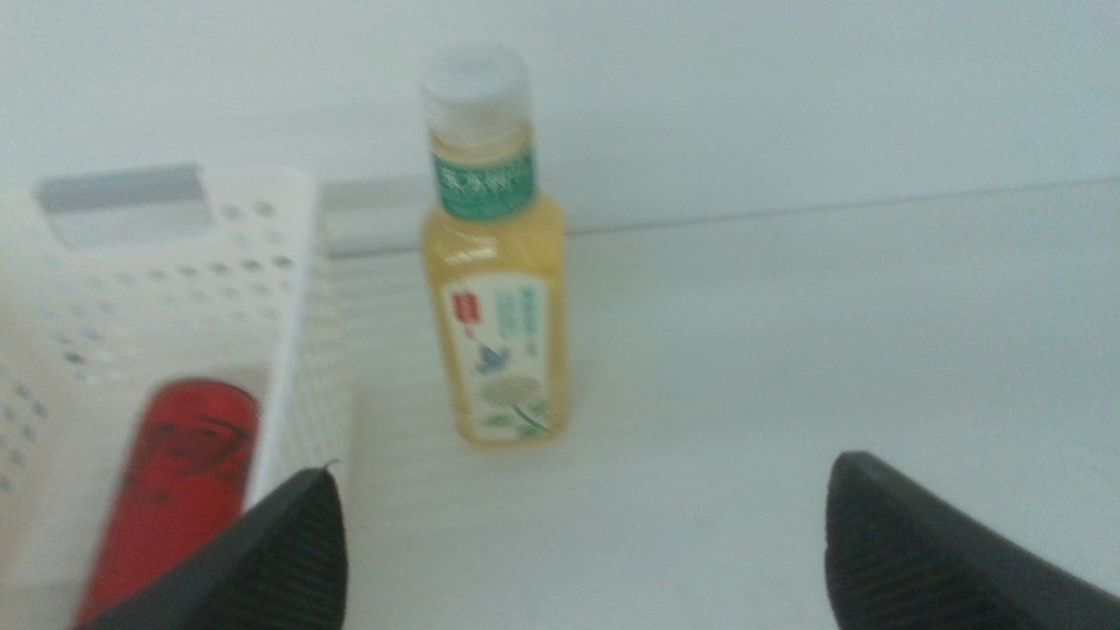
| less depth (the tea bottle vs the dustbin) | the tea bottle |
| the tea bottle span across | 5.7 centimetres |
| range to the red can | 33.3 centimetres |
